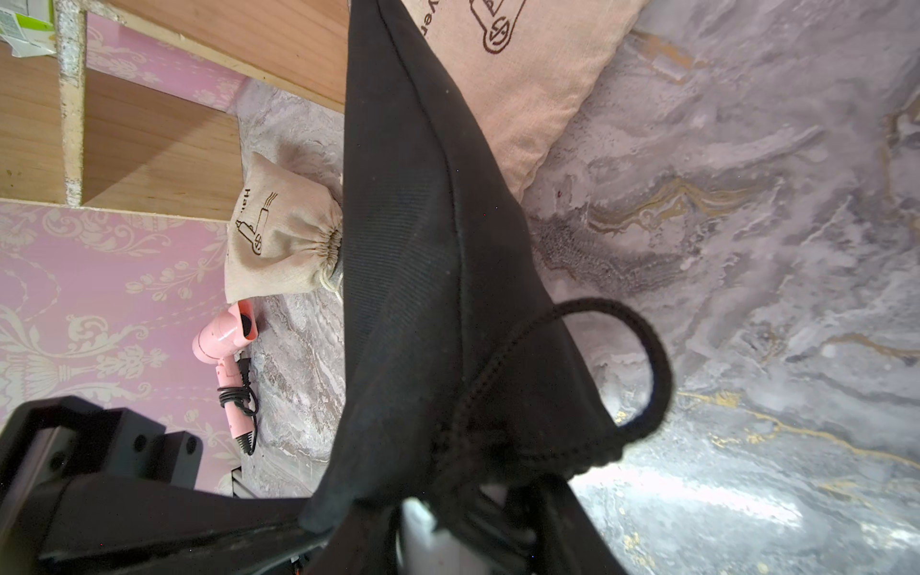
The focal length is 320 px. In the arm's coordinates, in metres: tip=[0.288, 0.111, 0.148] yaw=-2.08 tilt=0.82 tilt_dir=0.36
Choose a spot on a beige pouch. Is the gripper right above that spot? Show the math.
Beige pouch: at (285, 222)
Where the gripper would land: (604, 375)
Offset right in the picture ≈ -0.310 m
Offset up in the picture ≈ 0.117 m
Picture right, in the arm's axes = (cos(yaw), sin(yaw)) = (cos(-2.08), sin(-2.08)) = (-0.487, -0.873)
Picture up, in the arm's axes = (-sin(yaw), cos(yaw)) = (0.873, -0.487)
Move = offset right × picture right + offset up × picture up = -0.310 × (-0.487, -0.873) + 0.117 × (0.873, -0.487) = (0.253, 0.214) m
Goal = tip + move = (0.288, 0.111) + (0.253, 0.214) = (0.541, 0.325) m
Distance to move = √(0.253² + 0.214²) = 0.331 m
Lined up (within 0.02 m)? 0.331 ≥ 0.02, so no
